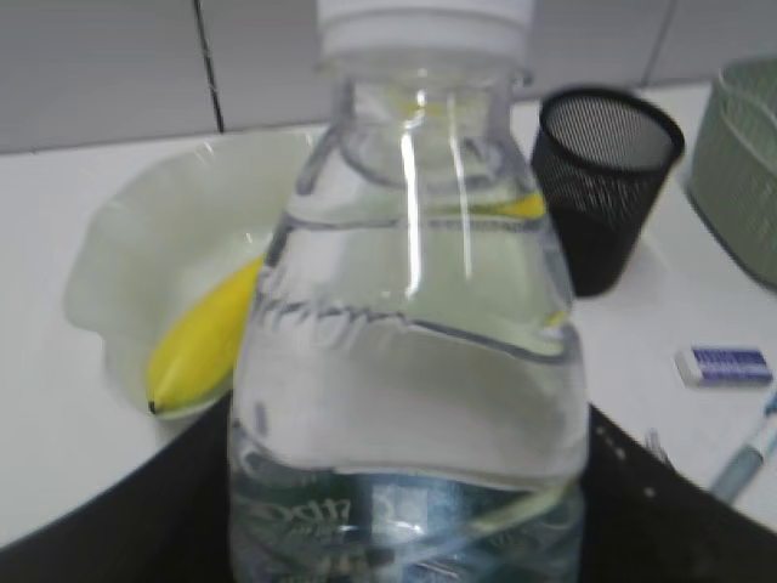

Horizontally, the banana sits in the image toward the left.
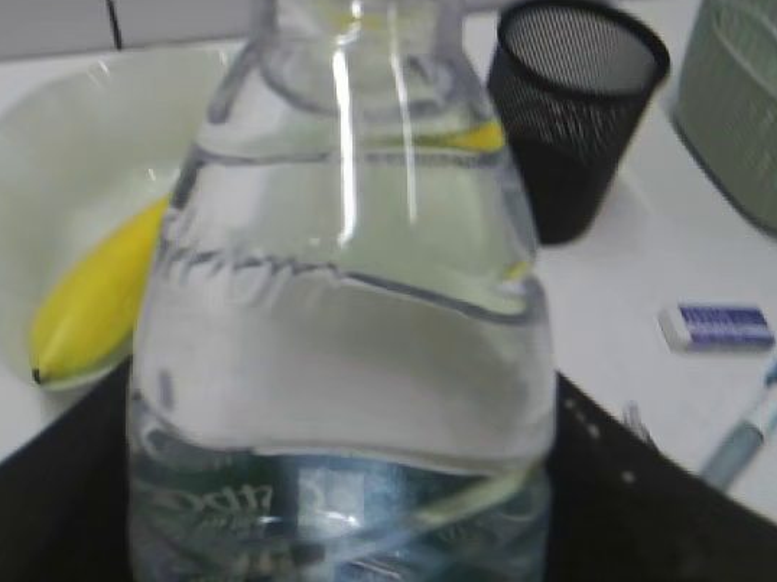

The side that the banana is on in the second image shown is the left.
